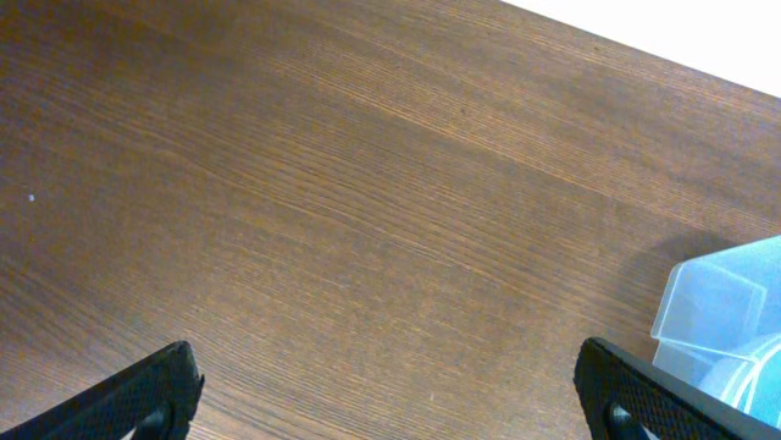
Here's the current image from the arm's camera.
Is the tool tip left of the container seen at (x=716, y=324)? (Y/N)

Y

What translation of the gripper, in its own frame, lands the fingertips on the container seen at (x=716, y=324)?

25.4 centimetres to the right; 13.5 centimetres down; 16.9 centimetres forward

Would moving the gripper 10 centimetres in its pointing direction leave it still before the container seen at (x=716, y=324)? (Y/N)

Y

